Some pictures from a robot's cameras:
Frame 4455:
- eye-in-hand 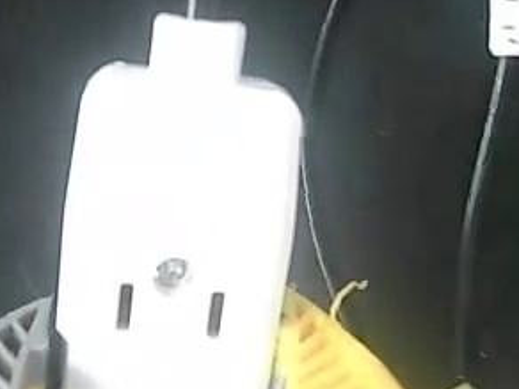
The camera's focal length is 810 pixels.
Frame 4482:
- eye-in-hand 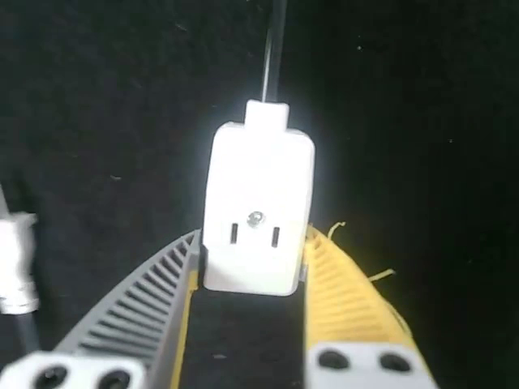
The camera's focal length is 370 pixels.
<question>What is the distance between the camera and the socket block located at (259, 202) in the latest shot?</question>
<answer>11.4 centimeters</answer>
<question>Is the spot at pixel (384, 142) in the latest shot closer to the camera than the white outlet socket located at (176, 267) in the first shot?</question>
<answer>no</answer>
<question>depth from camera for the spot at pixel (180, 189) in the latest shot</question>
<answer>14.7 centimeters</answer>
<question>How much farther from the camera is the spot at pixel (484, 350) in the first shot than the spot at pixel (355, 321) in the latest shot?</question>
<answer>16.1 centimeters</answer>
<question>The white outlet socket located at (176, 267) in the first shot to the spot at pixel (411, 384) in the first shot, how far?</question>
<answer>15.6 centimeters</answer>
